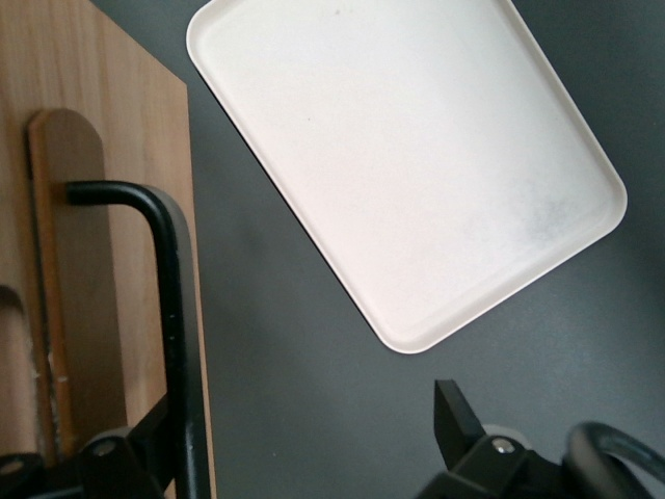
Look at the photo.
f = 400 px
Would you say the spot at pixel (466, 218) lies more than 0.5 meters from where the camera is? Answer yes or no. No
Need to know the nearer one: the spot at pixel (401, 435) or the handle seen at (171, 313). handle seen at (171, 313)
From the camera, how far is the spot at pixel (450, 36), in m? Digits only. 0.367
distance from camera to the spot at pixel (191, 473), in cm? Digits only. 11.7
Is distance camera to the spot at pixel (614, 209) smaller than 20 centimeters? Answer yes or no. No
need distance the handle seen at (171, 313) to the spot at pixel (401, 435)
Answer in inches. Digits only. 14.0
